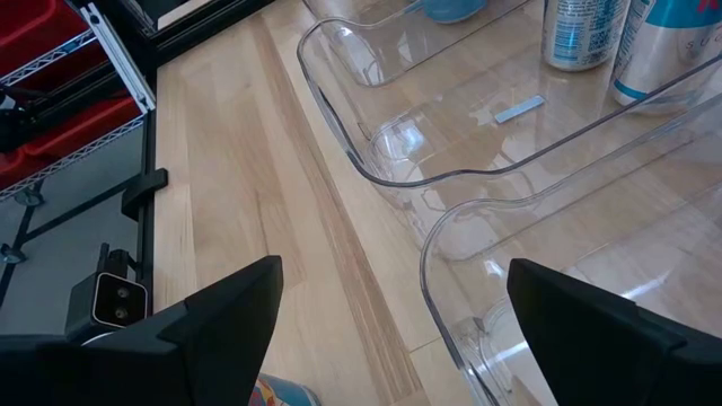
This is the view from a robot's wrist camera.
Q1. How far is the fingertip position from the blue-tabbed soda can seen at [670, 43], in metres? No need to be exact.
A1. 0.22

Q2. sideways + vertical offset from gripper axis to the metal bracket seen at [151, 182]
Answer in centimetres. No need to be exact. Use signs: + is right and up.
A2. [-24, -6]

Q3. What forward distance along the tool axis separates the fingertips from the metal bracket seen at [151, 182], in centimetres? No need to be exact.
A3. 28

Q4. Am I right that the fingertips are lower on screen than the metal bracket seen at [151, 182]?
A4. yes

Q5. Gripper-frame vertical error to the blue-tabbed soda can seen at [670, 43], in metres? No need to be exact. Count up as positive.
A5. 0.07

